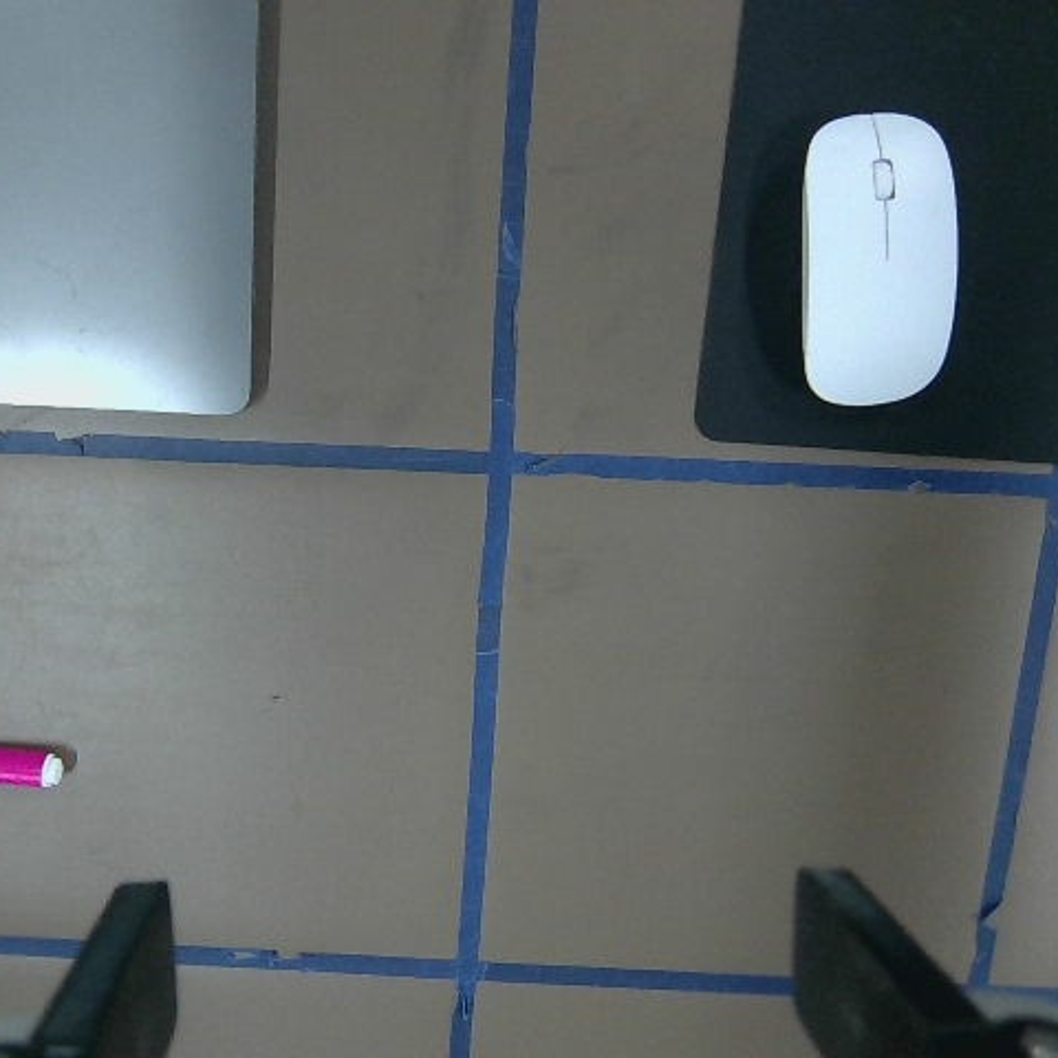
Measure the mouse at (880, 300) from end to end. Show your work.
Actual span ≈ 11.3 cm
Edges: (880, 113), (880, 404)
Span in the image = 404 - 113 = 291 px
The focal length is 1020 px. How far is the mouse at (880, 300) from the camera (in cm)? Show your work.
Depth = focal length × actual span / span in the image = 1020 × 11.3 / 291 = 39.6 cm
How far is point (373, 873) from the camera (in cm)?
47.2
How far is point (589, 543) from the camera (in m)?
0.442
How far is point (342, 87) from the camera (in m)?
0.409
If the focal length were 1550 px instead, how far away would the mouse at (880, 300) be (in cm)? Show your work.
Depth = focal length × actual span / span in the image = 1550 × 11.3 / 291 = 60.2 cm
